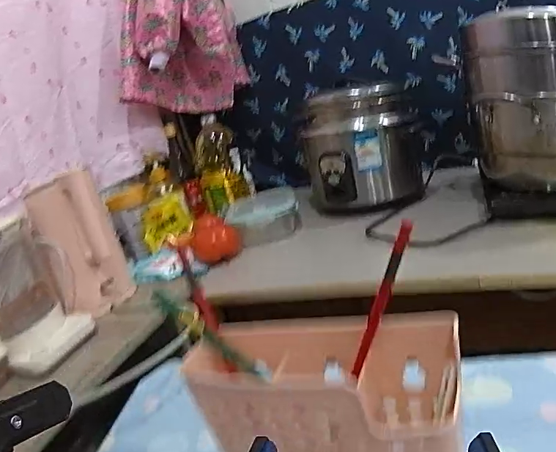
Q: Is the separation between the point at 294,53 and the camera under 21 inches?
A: nope
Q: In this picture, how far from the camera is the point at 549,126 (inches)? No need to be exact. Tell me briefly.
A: Its depth is about 25 inches.
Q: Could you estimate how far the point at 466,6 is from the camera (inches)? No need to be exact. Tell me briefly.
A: The camera is 37 inches from the point at 466,6.
